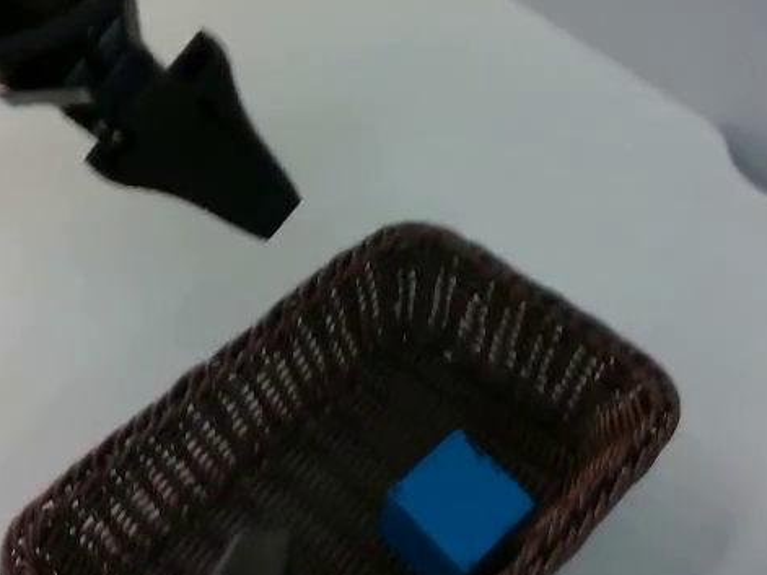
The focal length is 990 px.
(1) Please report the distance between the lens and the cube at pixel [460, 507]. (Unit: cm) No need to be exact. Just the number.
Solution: 45
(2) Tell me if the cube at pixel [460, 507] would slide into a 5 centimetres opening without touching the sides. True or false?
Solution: False
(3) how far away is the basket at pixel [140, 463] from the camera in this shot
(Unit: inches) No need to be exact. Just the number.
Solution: 19
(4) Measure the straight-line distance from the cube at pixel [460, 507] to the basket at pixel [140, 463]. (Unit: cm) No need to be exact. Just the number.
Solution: 15
